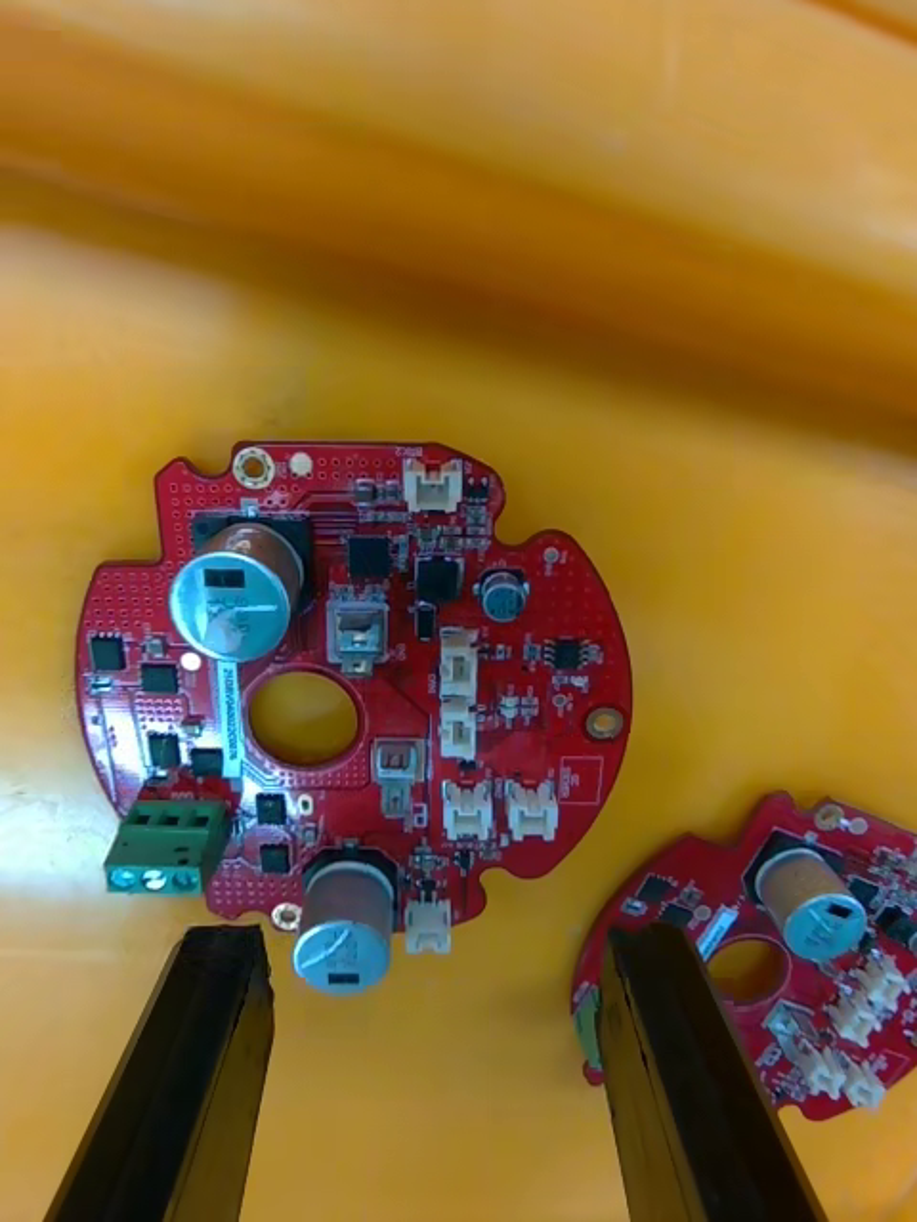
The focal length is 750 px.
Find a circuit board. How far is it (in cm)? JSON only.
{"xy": [482, 701], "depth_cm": 12.4}
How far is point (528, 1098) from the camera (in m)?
0.184
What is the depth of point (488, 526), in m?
0.113
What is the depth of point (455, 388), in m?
0.116
